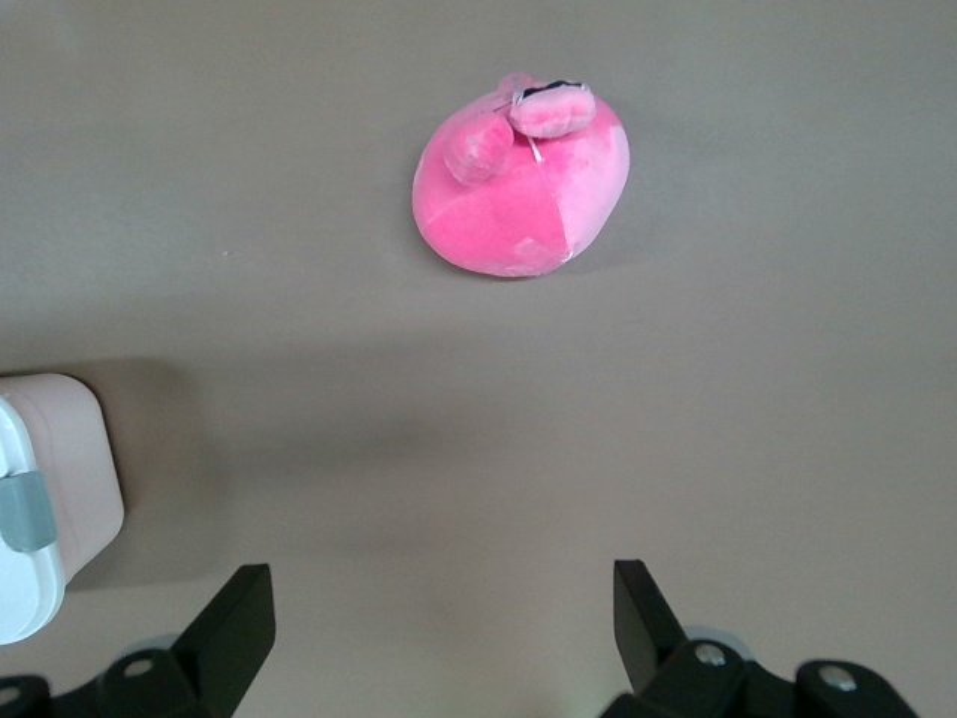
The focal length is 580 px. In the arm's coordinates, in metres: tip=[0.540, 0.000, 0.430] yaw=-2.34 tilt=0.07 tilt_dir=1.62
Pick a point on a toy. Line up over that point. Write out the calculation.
Toy: pixel (524, 172)
Spot straight below the gripper: (488, 348)
Gap right in the image ≈ 0.031 m
Gap up in the image ≈ 0.151 m
Image right, in the arm's axes = (cos(yaw), sin(yaw)) = (cos(-2.34), sin(-2.34)) = (-0.696, -0.718)
Image up, in the arm's axes = (-sin(yaw), cos(yaw)) = (0.718, -0.696)
Move = gap right × image right + gap up × image up = 0.031 × (-0.696, -0.718) + 0.151 × (0.718, -0.696) = (0.087, -0.127) m
Goal = tip + move = (0.540, 0.000) + (0.087, -0.127) = (0.627, -0.127) m
Length of the move = √(0.087² + (-0.127)²) = 0.154 m
Lined up to begin with (within 0.02 m)? 0.154 ≥ 0.02, so no
